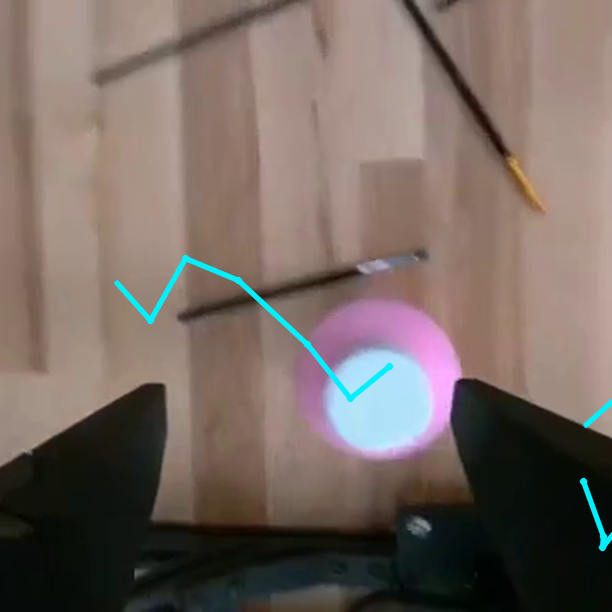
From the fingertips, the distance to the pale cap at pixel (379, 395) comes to 35mm.
